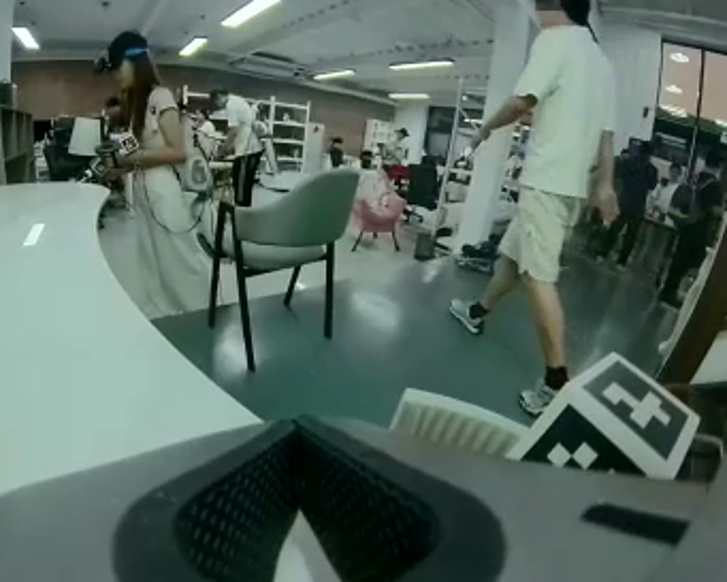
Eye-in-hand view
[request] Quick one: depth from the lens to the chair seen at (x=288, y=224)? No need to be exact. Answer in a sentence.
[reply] The range from the camera to the chair seen at (x=288, y=224) is 1.0 meters.
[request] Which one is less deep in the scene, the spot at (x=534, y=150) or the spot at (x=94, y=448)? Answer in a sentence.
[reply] Of the spot at (x=94, y=448) and the spot at (x=534, y=150), the one nearer the lens is the spot at (x=94, y=448).
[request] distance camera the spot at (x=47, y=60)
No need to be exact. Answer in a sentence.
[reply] The depth of the spot at (x=47, y=60) is 2.6 meters.
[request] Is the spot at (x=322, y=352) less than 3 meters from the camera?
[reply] yes
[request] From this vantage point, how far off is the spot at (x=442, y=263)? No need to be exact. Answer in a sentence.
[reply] In camera coordinates, the spot at (x=442, y=263) has a depth of 2.9 meters.
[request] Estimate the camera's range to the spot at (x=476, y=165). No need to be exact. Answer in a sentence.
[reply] The scene depth at the spot at (x=476, y=165) is 3.0 meters.
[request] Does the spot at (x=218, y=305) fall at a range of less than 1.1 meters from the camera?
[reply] no
